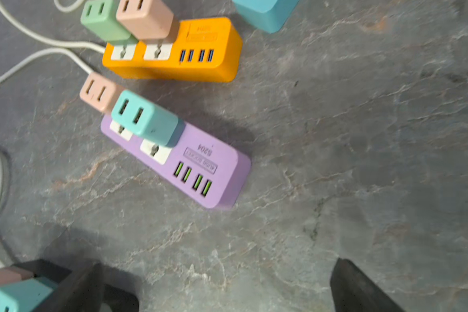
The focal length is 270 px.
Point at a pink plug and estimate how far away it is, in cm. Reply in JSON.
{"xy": [98, 93], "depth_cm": 23.2}
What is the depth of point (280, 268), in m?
0.204
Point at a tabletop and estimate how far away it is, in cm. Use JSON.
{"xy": [410, 139], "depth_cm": 19.1}
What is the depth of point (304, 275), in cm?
19.6
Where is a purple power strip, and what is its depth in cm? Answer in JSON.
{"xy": [202, 168], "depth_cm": 22.0}
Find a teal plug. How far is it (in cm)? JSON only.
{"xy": [146, 118], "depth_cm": 20.0}
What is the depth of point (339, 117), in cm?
21.5
